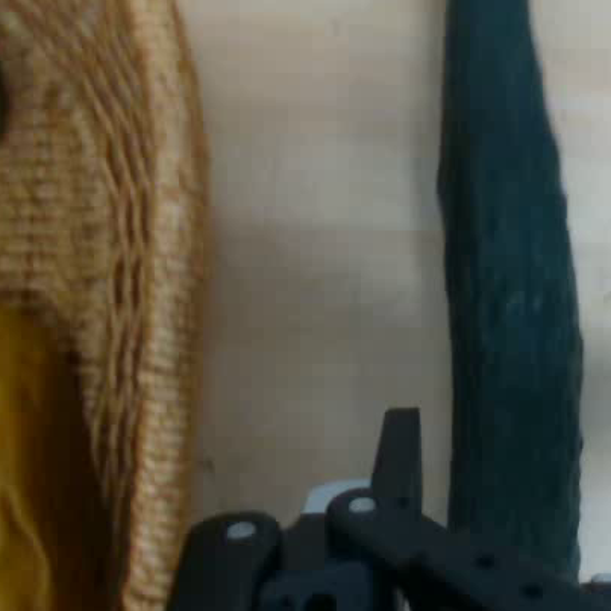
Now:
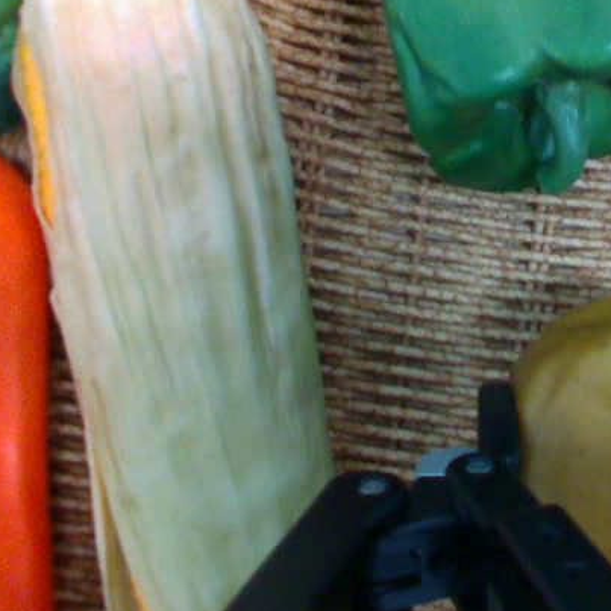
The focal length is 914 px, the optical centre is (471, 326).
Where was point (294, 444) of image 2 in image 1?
out of view
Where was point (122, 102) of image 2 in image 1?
out of view
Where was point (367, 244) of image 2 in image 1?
out of view
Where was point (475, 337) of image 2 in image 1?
out of view
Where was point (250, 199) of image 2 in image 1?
out of view
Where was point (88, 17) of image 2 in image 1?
out of view
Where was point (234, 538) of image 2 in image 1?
out of view
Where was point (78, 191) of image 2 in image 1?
out of view
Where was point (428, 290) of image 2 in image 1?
out of view
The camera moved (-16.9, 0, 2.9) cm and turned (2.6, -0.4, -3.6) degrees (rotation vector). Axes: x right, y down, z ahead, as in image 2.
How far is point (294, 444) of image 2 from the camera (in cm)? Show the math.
In image 1: out of view, so can't triangulate
Depth by eye ≈ 18.8 cm
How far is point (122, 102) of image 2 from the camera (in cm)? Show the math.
In image 1: out of view, so can't triangulate
Depth by eye ≈ 18.3 cm
